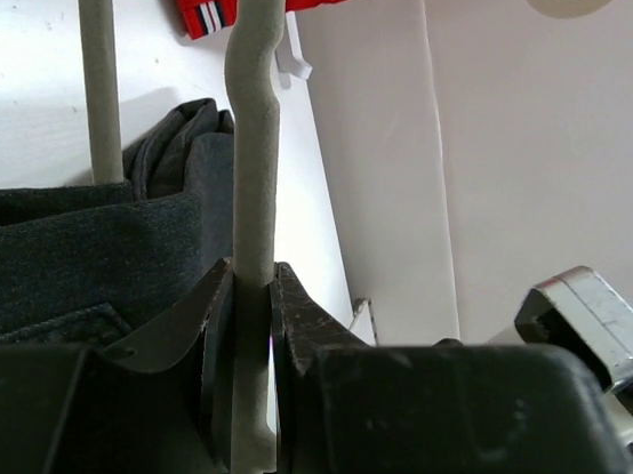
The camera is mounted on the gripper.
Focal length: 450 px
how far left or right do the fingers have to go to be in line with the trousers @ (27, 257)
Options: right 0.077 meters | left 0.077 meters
left 0.077 meters
